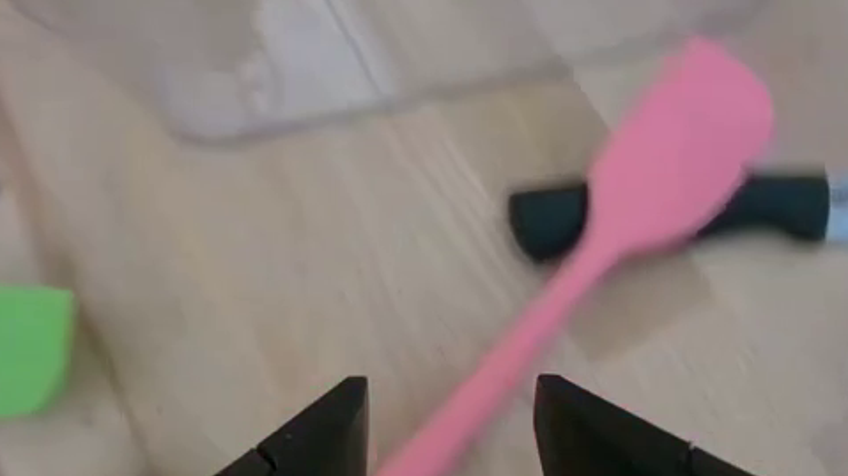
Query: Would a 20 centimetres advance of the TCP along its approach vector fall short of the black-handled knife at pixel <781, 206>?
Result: no
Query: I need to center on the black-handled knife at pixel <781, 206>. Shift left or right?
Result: right
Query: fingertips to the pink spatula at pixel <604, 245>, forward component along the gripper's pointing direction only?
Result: 7.7 centimetres
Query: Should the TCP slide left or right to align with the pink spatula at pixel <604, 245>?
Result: right
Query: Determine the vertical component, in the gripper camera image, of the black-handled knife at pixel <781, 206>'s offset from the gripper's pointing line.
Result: up 2.0 centimetres
